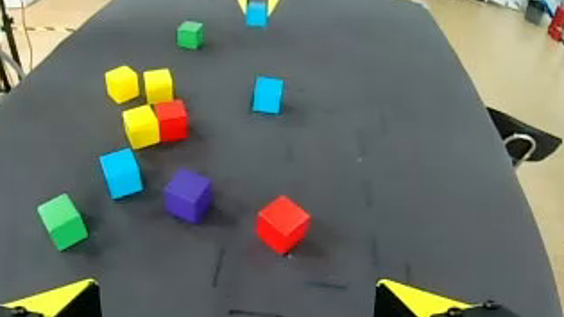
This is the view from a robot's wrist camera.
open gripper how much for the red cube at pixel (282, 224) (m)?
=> Maybe 0.038 m.
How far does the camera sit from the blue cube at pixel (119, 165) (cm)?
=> Roughly 32.1 cm from the viewpoint.
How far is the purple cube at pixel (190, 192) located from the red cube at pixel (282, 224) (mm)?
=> That's roughly 78 mm.
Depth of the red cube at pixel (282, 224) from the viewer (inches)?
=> Estimated at 11.4 in.
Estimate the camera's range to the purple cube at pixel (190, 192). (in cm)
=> It's 30.5 cm away.
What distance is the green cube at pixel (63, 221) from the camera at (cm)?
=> Depth: 27.0 cm.
